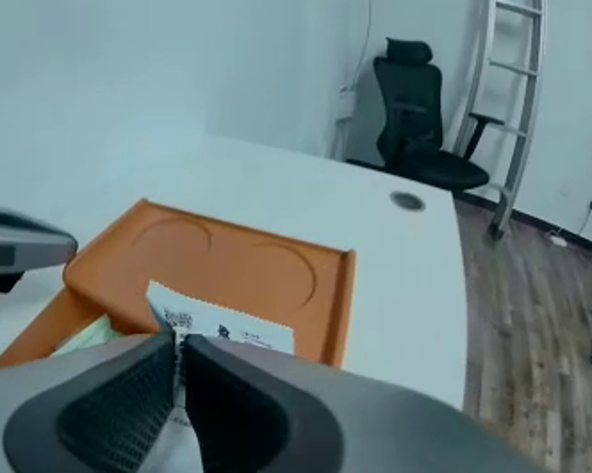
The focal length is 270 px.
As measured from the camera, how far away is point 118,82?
0.368 meters

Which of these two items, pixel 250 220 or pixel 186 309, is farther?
pixel 250 220

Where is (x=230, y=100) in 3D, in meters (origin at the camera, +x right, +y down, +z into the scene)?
(-0.179, -0.418, 0.757)

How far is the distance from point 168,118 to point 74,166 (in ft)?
0.858

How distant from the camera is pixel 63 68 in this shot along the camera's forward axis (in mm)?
256

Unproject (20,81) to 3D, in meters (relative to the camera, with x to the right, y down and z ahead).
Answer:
(-0.362, -0.216, 0.200)

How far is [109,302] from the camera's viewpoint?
0.189 metres

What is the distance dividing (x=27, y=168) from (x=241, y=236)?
1.157 feet

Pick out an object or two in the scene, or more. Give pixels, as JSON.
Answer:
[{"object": "ladder", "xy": [507, 74]}, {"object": "office chair", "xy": [414, 118]}]

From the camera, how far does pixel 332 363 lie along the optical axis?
0.599ft

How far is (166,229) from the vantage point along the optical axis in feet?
0.879

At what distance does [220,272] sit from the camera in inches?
9.37

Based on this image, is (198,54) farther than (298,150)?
No

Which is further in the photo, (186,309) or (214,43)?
(214,43)

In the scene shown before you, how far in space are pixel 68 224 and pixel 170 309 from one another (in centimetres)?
38.2

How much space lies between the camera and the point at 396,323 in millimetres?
317

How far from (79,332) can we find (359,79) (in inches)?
88.31

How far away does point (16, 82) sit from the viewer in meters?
0.197
